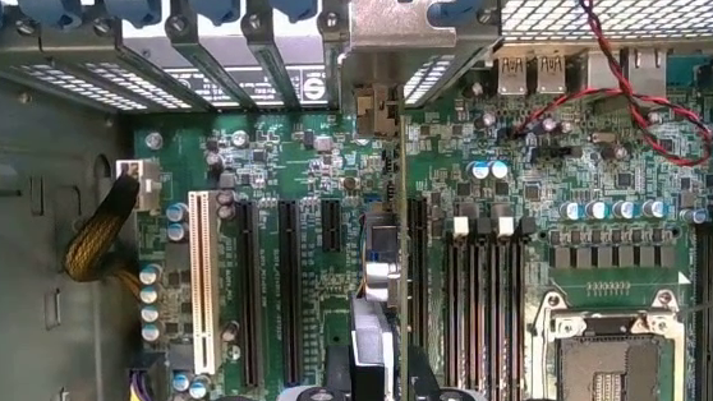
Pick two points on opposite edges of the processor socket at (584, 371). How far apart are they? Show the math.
Real size ≈ 7.7 cm
Endpoints: (530, 372), (684, 370)
Size in pixels = √((684 − 530)² + (372 − 370)²) = 154 px
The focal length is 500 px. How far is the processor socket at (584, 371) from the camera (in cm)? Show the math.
Depth = focal length × real size ÷ size in pixels = 500 × 7.7 ÷ 154 = 25.0 cm
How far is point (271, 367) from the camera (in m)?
0.246
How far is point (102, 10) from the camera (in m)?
0.130
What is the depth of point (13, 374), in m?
0.162
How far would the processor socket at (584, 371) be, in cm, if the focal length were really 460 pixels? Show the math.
Depth = focal length × real size ÷ size in pixels = 460 × 7.7 ÷ 154 = 23.0 cm
